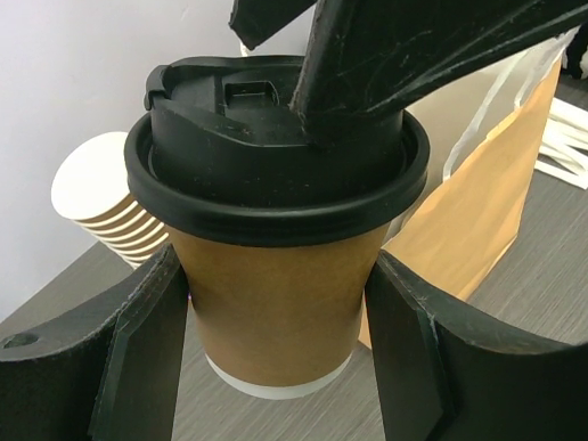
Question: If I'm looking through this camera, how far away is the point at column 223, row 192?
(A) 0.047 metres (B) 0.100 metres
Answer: B

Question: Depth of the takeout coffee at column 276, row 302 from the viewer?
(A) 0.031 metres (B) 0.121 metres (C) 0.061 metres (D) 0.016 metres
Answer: B

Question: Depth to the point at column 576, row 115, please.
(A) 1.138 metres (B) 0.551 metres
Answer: B

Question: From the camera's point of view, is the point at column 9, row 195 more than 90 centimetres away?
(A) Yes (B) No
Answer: B

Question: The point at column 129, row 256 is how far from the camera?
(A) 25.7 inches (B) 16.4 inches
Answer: B

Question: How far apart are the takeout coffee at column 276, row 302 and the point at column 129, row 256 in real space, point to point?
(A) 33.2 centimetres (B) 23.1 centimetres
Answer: A

